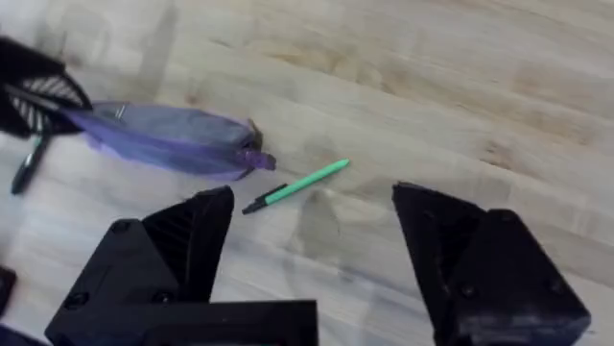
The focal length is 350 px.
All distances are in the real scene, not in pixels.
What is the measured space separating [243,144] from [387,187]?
7.05 inches

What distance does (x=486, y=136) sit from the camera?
420 millimetres

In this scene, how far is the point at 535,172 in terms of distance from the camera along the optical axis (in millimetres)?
412

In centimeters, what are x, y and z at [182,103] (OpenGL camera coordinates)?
(-16.8, 8.4, -45.8)

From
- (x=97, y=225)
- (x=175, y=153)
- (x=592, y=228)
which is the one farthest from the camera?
(x=97, y=225)

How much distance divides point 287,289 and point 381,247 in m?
0.126

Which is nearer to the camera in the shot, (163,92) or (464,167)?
(464,167)

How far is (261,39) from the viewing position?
1.490ft

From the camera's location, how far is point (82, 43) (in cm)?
47.6

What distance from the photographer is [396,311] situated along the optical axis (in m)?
0.417

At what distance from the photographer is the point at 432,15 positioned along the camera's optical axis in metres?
0.436

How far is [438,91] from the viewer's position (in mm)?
429

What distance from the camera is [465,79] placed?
0.427 metres

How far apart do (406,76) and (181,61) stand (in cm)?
29.0

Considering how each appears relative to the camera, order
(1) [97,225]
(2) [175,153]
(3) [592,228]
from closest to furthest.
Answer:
1. (2) [175,153]
2. (3) [592,228]
3. (1) [97,225]

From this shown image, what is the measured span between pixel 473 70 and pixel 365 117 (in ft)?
0.467

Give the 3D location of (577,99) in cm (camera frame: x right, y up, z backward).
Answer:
(31.3, 8.1, -41.3)

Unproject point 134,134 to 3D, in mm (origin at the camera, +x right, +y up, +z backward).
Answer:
(-181, 35, -359)

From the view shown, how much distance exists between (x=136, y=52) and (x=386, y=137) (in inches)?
13.69

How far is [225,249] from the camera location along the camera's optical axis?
0.441 m

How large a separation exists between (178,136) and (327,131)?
17.6 cm

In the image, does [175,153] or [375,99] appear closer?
[175,153]

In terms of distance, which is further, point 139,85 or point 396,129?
point 139,85
